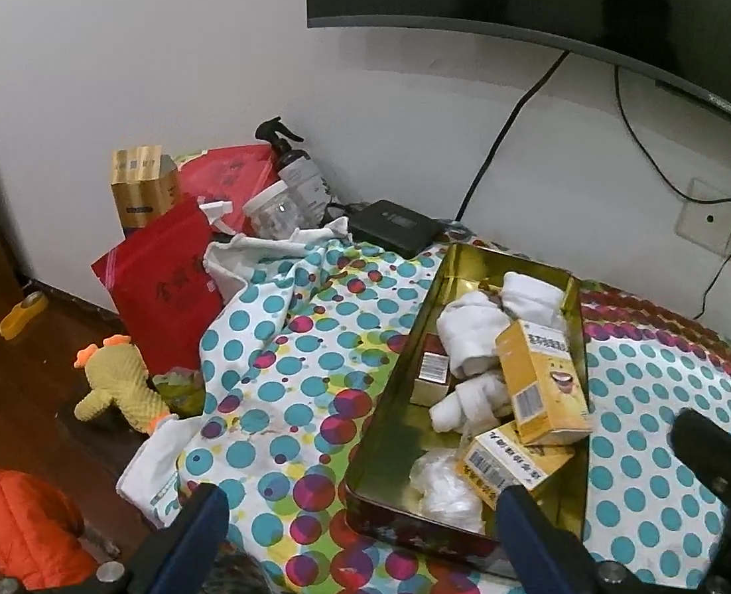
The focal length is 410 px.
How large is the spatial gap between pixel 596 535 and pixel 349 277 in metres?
0.379

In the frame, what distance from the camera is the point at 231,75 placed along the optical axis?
1.974ft

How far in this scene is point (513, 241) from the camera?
574mm

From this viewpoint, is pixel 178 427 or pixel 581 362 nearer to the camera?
pixel 581 362

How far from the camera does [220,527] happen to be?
0.312 feet

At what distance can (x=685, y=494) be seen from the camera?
0.254 meters

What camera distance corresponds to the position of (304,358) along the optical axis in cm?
38.2

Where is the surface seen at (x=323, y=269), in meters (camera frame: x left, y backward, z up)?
(0.054, -0.525, 0.036)

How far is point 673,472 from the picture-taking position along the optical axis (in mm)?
274

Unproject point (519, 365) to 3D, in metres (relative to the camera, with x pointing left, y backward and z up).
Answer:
(-0.107, -0.267, -0.045)

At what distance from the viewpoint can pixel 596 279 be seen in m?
0.535

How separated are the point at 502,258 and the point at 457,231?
14.4 cm

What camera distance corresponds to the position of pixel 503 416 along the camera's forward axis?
29.5 centimetres

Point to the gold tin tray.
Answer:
(395, 394)

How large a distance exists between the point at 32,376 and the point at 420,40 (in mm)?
1610

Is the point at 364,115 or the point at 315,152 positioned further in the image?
the point at 315,152

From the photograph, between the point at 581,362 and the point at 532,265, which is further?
the point at 532,265

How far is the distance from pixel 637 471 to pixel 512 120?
41.8cm
